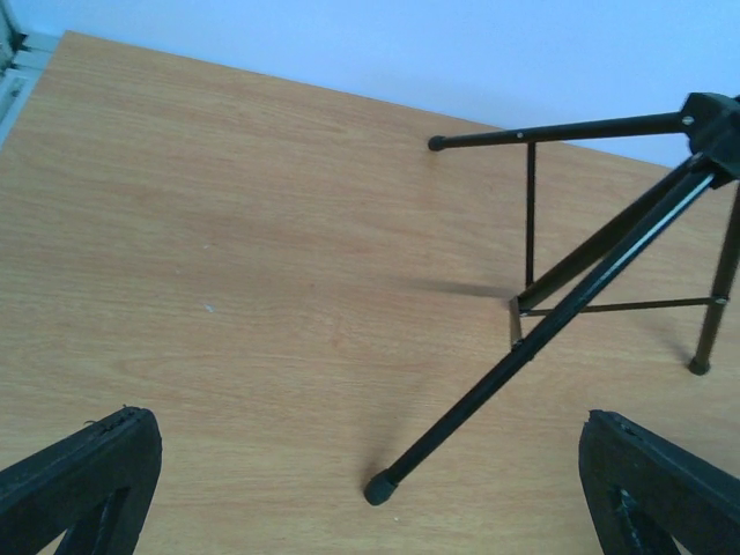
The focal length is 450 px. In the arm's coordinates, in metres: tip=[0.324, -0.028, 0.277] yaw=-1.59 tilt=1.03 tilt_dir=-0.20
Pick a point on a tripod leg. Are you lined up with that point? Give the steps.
Tripod leg: at (544, 335)
Going straight down, the gripper lands at: (260, 513)
Offset right in the picture: about 0.150 m
Offset up in the picture: about 0.095 m
Picture right, in the arm's axes = (cos(yaw), sin(yaw)) = (cos(-1.59), sin(-1.59)) = (-0.019, -1.000)
Picture up, in the arm's axes = (-sin(yaw), cos(yaw)) = (1.000, -0.019)
Move = offset right * picture right + offset up * picture up = 0.150 * (-0.019, -1.000) + 0.095 * (1.000, -0.019) = (0.092, -0.152) m
Target = tip + move = (0.324, -0.028) + (0.092, -0.152) = (0.416, -0.180) m
Distance to move = sqrt(0.092^2 + (-0.152)^2) = 0.178 m
Lined up (within 0.02 m)? 0.178 >= 0.02, so no
